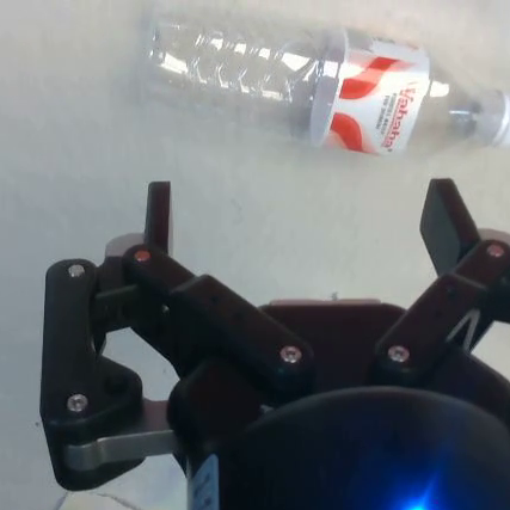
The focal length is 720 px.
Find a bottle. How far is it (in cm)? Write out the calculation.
Location: (354, 90)
Opposite edges: (330, 145), (347, 29)
Span in pixels = √((347 - 330)² + (145 - 29)²) = 117 px
Real span ≈ 6.4 cm
Depth = focal length × real span / span in pixels = 720 × 6.4 / 117 = 39.4 cm
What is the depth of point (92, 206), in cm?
51.6
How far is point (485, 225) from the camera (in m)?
0.52
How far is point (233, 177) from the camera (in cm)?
50.0
